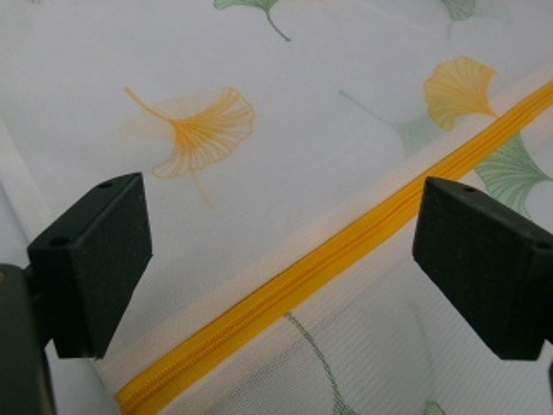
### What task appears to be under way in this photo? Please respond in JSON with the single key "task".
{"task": "positioning an open gripper over a fabric item, possibly to grasp or manipulate it"}

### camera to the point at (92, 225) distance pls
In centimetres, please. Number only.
7.3

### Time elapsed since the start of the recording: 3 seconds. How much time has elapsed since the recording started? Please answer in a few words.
3 seconds

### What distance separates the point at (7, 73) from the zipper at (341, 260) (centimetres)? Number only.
17.0

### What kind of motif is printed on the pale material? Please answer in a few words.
Fan-shaped leaves, resembling ginkgo

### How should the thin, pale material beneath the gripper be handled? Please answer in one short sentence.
It should be gripped gently to avoid snagging or tearing it.

